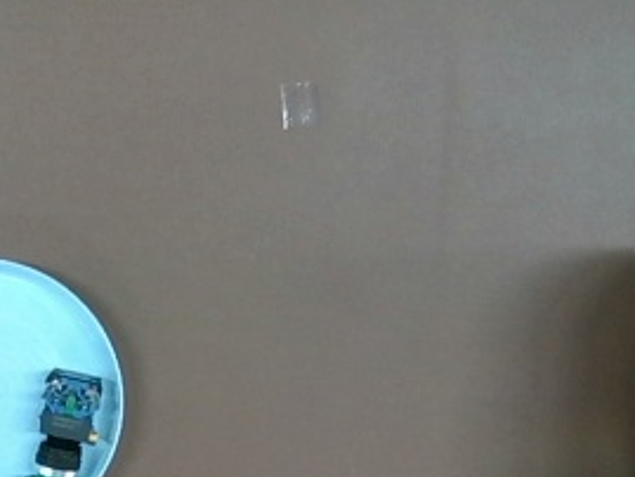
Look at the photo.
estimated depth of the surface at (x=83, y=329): 57.1 cm
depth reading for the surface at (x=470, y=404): 61.7 cm
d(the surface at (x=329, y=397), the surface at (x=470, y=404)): 9.2 cm
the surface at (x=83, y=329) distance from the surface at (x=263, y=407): 12.7 cm
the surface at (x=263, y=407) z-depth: 59.5 cm
